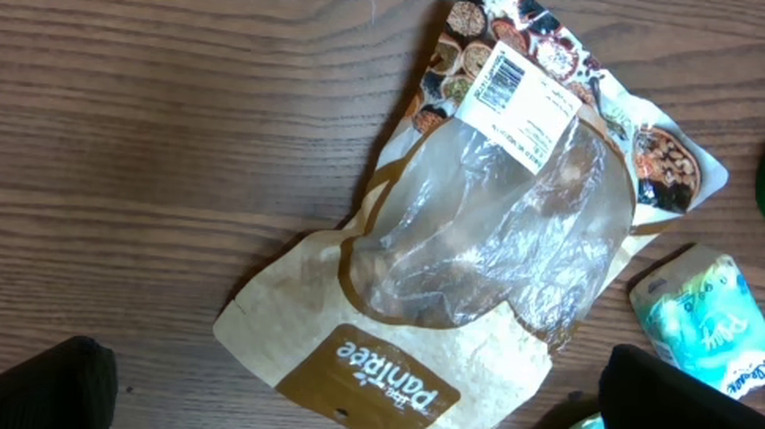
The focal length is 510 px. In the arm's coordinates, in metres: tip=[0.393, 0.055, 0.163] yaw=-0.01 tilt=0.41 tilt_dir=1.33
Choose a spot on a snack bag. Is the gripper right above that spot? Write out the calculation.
Snack bag: at (403, 320)
Spot straight below the gripper: (319, 239)
Offset right in the picture ~ 0.035 m
Offset up in the picture ~ -0.032 m
Picture right, in the arm's axes = (cos(yaw), sin(yaw)) = (cos(-0.01), sin(-0.01)) = (1.000, -0.010)
Picture up, in the arm's axes = (-sin(yaw), cos(yaw)) = (0.010, 1.000)
Move = offset right * picture right + offset up * picture up = 0.035 * (1.000, -0.010) + (-0.032) * (0.010, 1.000) = (0.035, -0.032) m
New position = tip + move = (0.393, 0.055) + (0.035, -0.032) = (0.428, 0.023) m
Distance to move = sqrt(0.035**2 + (-0.032)**2) = 0.047 m
Lined up (within 0.02 m)? 0.047 >= 0.02, so no
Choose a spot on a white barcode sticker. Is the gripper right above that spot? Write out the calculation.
White barcode sticker: at (518, 106)
Spot straight below the gripper: (319, 239)
Offset right in the picture ~ 0.083 m
Offset up in the picture ~ 0.062 m
Picture right, in the arm's axes = (cos(yaw), sin(yaw)) = (cos(-0.01), sin(-0.01)) = (1.000, -0.010)
Picture up, in the arm's axes = (-sin(yaw), cos(yaw)) = (0.010, 1.000)
Move = offset right * picture right + offset up * picture up = 0.083 * (1.000, -0.010) + 0.062 * (0.010, 1.000) = (0.084, 0.061) m
New position = tip + move = (0.393, 0.055) + (0.084, 0.061) = (0.477, 0.116) m
Distance to move = sqrt(0.084**2 + 0.061**2) = 0.104 m
Lined up (within 0.02 m)? 0.104 >= 0.02, so no
